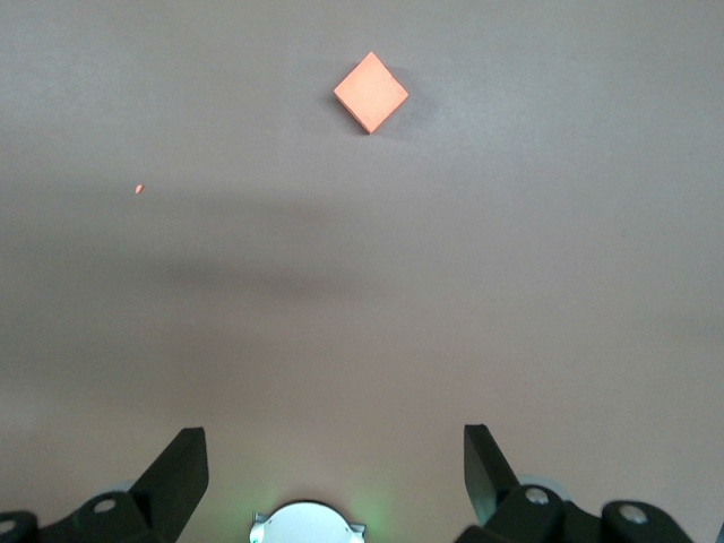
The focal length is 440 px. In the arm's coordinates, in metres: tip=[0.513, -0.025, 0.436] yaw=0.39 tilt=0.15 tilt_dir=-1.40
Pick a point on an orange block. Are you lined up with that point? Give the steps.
Orange block: at (371, 93)
Where the gripper would land: (363, 232)
Gap right in the image ≈ 0.013 m
Gap up in the image ≈ 0.170 m
Image right, in the arm's axes = (cos(yaw), sin(yaw)) = (cos(0.39), sin(0.39)) = (0.925, 0.380)
Image up, in the arm's axes = (-sin(yaw), cos(yaw)) = (-0.380, 0.925)
Move = gap right * image right + gap up * image up = 0.013 * (0.925, 0.380) + 0.170 * (-0.380, 0.925) = (-0.053, 0.162) m
Target = tip + move = (0.513, -0.025) + (-0.053, 0.162) = (0.460, 0.137) m
Length of the move = sqrt((-0.053)^2 + 0.162^2) = 0.170 m
Lined up (within 0.02 m)? 0.170 >= 0.02, so no
